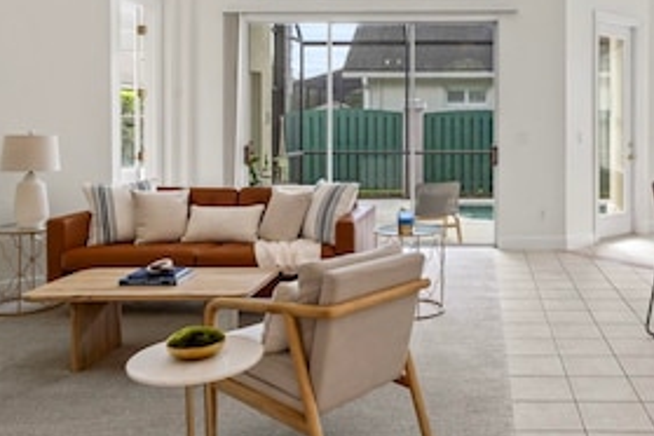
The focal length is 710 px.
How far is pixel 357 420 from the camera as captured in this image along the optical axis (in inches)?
127

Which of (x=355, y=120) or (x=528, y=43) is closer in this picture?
(x=528, y=43)

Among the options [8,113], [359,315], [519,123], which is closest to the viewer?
[359,315]

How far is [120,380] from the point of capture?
3.94 m

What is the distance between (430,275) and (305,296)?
350 cm

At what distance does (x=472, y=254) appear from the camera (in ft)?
22.0

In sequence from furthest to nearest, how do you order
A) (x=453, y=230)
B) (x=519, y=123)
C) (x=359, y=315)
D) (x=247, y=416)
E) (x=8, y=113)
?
1. (x=453, y=230)
2. (x=519, y=123)
3. (x=8, y=113)
4. (x=247, y=416)
5. (x=359, y=315)

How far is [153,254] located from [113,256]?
25 centimetres

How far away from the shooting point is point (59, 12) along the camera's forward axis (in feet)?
18.3

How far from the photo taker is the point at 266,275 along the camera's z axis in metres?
4.23

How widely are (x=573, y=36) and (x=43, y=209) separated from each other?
472cm

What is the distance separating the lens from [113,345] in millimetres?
4460

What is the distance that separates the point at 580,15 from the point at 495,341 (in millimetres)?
3866

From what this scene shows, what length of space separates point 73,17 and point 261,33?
221 cm

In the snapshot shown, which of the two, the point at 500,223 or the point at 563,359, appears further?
the point at 500,223

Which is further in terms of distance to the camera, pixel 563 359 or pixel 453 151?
pixel 453 151

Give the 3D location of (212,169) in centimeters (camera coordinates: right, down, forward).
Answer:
(-106, -50, 723)

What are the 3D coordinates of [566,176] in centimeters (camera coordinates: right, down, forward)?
(231, -39, 656)

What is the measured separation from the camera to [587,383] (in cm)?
352

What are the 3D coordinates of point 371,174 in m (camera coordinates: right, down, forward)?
(0.60, -0.56, 9.02)

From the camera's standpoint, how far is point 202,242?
518cm

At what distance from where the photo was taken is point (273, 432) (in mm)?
3187

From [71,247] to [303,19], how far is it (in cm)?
314
